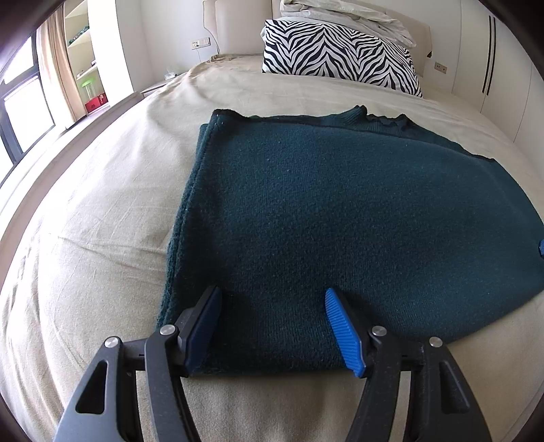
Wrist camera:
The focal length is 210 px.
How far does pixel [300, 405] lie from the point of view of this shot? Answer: 7.5 centimeters.
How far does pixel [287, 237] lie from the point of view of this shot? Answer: 12.8 centimeters.
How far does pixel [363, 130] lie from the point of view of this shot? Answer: 21.5 centimeters.
